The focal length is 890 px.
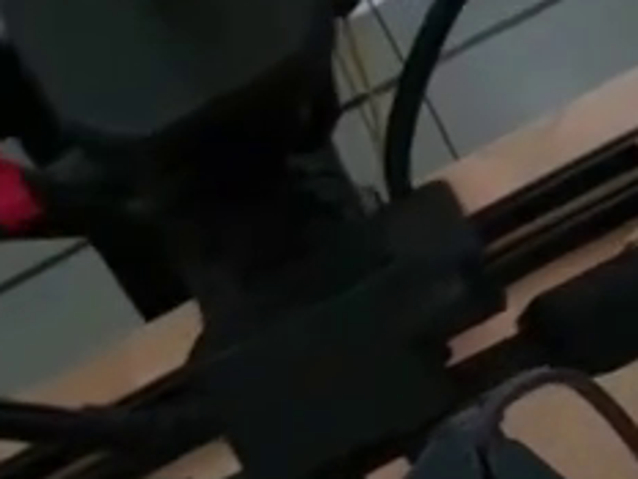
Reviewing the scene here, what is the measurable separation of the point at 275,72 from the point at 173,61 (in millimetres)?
20

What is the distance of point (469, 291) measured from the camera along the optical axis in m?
0.197

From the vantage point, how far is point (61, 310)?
2381 mm

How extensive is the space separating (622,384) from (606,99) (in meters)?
0.322

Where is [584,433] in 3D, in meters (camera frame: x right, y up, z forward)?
(0.152, -0.111, 0.490)

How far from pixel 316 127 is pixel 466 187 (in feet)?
1.745

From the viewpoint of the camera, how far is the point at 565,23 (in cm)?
257.1

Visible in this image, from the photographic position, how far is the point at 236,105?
0.180 m

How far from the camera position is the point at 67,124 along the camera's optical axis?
0.178 m

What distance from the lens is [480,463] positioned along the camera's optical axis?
0.302ft

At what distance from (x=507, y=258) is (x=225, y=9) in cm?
47.0

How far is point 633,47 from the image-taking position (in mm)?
2303

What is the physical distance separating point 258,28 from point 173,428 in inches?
18.83

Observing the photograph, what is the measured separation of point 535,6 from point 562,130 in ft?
6.979

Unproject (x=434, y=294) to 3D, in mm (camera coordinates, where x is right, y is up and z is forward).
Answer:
(25, -12, 193)

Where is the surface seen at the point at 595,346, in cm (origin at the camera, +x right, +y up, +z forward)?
(7.0, -2.7, 21.8)

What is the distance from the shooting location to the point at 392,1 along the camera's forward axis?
10.501 feet

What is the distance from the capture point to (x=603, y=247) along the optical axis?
610 mm
